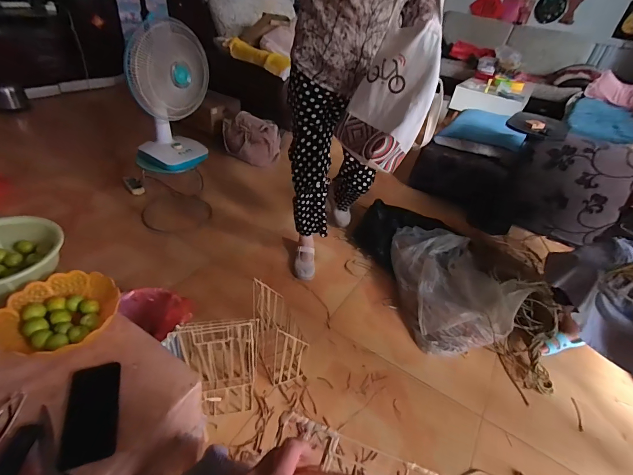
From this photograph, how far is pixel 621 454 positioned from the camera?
105.1cm

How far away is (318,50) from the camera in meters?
1.021

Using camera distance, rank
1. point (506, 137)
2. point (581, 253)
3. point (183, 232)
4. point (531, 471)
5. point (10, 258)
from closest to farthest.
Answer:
point (10, 258), point (531, 471), point (581, 253), point (183, 232), point (506, 137)

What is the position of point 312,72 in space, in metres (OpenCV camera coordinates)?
(-0.013, -0.511, 1.050)

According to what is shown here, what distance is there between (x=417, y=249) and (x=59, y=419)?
52.93 inches

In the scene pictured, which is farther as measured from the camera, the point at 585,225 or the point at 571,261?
the point at 585,225

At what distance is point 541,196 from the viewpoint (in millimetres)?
1808

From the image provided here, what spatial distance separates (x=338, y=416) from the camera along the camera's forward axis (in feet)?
3.344

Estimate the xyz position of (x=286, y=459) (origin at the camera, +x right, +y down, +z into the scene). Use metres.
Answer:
(-0.030, 0.226, 0.343)

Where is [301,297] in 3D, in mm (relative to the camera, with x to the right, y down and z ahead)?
(-63, 253, 1427)

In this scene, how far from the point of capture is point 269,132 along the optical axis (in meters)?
2.091

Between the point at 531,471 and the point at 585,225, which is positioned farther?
the point at 585,225

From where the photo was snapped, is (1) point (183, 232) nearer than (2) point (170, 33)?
No

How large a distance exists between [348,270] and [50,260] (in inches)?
43.18

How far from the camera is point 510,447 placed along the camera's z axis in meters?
1.006

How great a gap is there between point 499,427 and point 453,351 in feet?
0.875

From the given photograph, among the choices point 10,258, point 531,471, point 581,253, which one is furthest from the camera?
point 581,253

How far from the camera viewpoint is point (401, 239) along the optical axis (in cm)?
164.1

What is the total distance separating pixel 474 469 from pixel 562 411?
0.431 m

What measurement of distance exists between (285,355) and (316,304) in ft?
1.299

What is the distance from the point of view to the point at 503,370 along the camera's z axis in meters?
1.217

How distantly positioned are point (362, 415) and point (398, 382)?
163 millimetres

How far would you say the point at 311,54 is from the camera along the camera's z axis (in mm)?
1034
